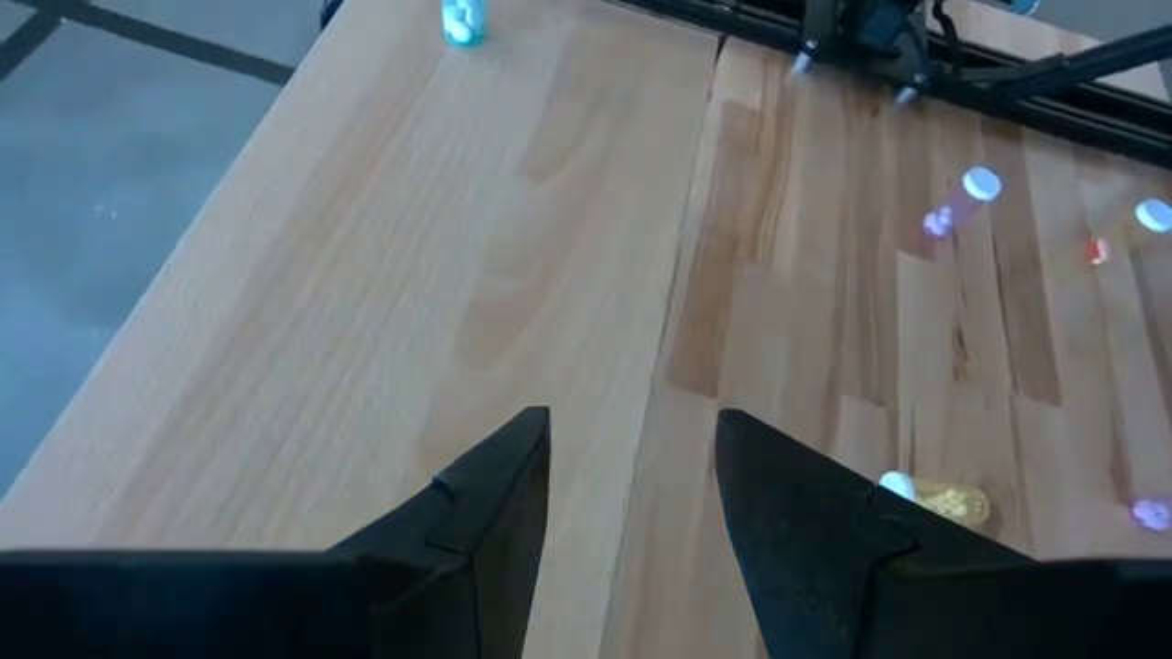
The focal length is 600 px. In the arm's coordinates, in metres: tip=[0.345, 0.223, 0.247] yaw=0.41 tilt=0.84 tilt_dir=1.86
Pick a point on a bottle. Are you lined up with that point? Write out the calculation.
Bottle: pixel (958, 502)
Where the gripper would land if it went straight down: (577, 537)
Error right in the image ≈ 0.272 m
Error up in the image ≈ 0.049 m
Image right, in the arm's axes = (cos(yaw), sin(yaw)) = (cos(0.41), sin(0.41)) = (0.917, 0.399)
Image up, in the arm's axes = (-sin(yaw), cos(yaw)) = (-0.399, 0.917)
Move = error right · image right + error up · image up = 0.272 · (0.917, 0.399) + 0.049 · (-0.399, 0.917) = (0.230, 0.153) m
Goal = tip + move = (0.345, 0.223) + (0.230, 0.153) = (0.575, 0.376) m
Length of the move = √(0.230² + 0.153²) = 0.276 m
Lined up (within 0.02 m)? 0.276 ≥ 0.02, so no
